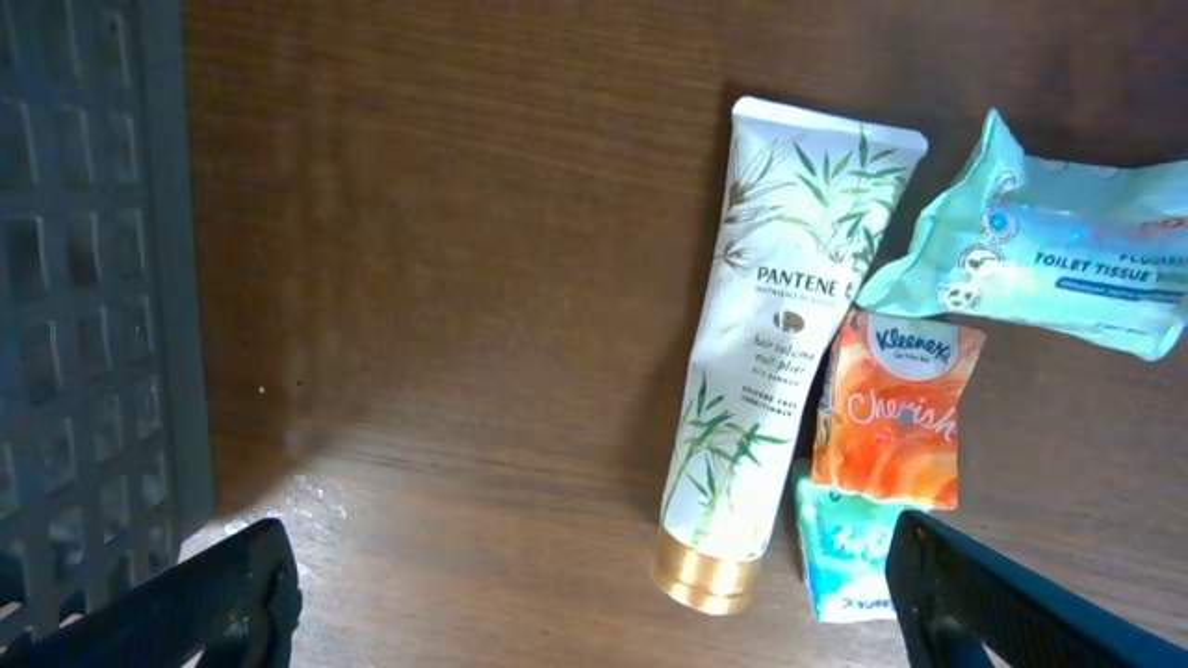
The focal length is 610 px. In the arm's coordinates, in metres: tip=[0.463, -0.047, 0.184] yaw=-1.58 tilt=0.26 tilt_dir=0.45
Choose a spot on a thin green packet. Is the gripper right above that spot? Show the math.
Thin green packet: pixel (1049, 242)
Spot straight below the gripper: (643, 319)
Offset right in the image ≈ 0.145 m
Offset up in the image ≈ 0.041 m
Image right, in the arm's axes = (cos(yaw), sin(yaw)) = (cos(-1.58), sin(-1.58)) = (-0.009, -1.000)
Image up, in the arm's axes = (-sin(yaw), cos(yaw)) = (1.000, -0.009)
Move = offset right · image right + offset up · image up = 0.145 · (-0.009, -1.000) + 0.041 · (1.000, -0.009) = (0.040, -0.145) m
Goal = tip + move = (0.463, -0.047) + (0.040, -0.145) = (0.503, -0.192) m
Distance to move = √(0.040² + (-0.145)²) = 0.150 m
Lined up (within 0.02 m)? 0.150 ≥ 0.02, so no
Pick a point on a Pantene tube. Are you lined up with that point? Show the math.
Pantene tube: pixel (823, 166)
Spot straight below the gripper: (643, 319)
Offset right in the image ≈ 0.070 m
Offset up in the image ≈ 0.068 m
Image right, in the arm's axes = (cos(yaw), sin(yaw)) = (cos(-1.58), sin(-1.58)) = (-0.009, -1.000)
Image up, in the arm's axes = (-sin(yaw), cos(yaw)) = (1.000, -0.009)
Move = offset right · image right + offset up · image up = 0.070 · (-0.009, -1.000) + 0.068 · (1.000, -0.009) = (0.067, -0.071) m
Goal = tip + move = (0.463, -0.047) + (0.067, -0.071) = (0.530, -0.118) m
Distance to move = √(0.067² + (-0.071)²) = 0.098 m
Lined up (within 0.02 m)? 0.098 ≥ 0.02, so no
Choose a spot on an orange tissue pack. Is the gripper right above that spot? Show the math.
Orange tissue pack: pixel (901, 364)
Spot straight below the gripper: (643, 319)
Offset right in the image ≈ 0.105 m
Offset up in the image ≈ -0.009 m
Image right, in the arm's axes = (cos(yaw), sin(yaw)) = (cos(-1.58), sin(-1.58)) = (-0.009, -1.000)
Image up, in the arm's axes = (-sin(yaw), cos(yaw)) = (1.000, -0.009)
Move = offset right · image right + offset up · image up = 0.105 · (-0.009, -1.000) + (-0.009) · (1.000, -0.009) = (-0.010, -0.105) m
Goal = tip + move = (0.463, -0.047) + (-0.010, -0.105) = (0.453, -0.152) m
Distance to move = √((-0.010)² + (-0.105)²) = 0.105 m
Lined up (within 0.02 m)? 0.105 ≥ 0.02, so no
